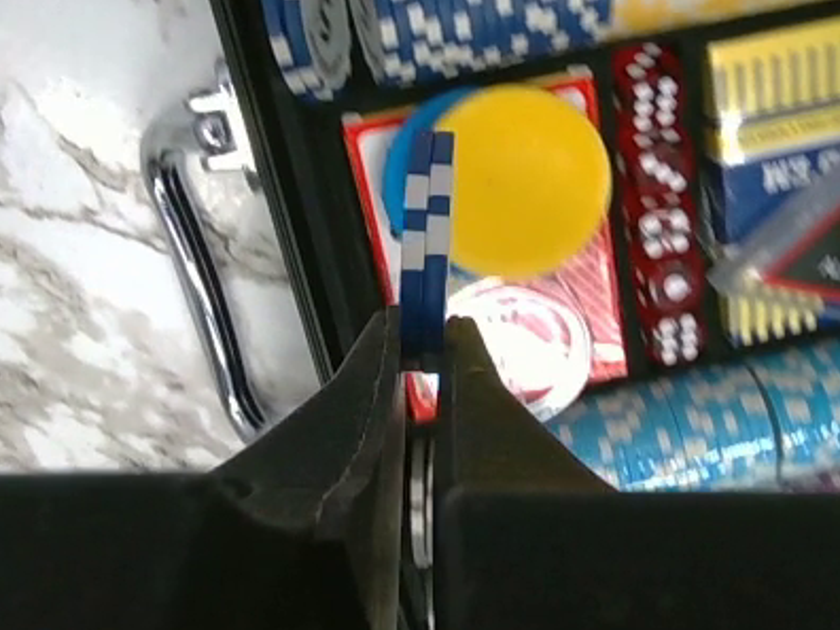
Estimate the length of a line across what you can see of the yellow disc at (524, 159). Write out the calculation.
True size ~ 4.8 cm
Opposite edges: (517, 86), (537, 274)
Size in pixels = sqrt((537 - 517)**2 + (274 - 86)**2) = 189 px
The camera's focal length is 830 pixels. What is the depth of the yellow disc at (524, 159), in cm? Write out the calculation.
Depth = focal length * true size / size in pixels = 830 * 4.8 / 189 = 21.1 cm
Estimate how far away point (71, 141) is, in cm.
22.9
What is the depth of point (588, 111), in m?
0.216
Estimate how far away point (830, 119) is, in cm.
22.6
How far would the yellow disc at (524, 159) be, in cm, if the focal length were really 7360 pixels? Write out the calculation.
Depth = focal length * true size / size in pixels = 7360 * 4.8 / 189 = 186.9 cm
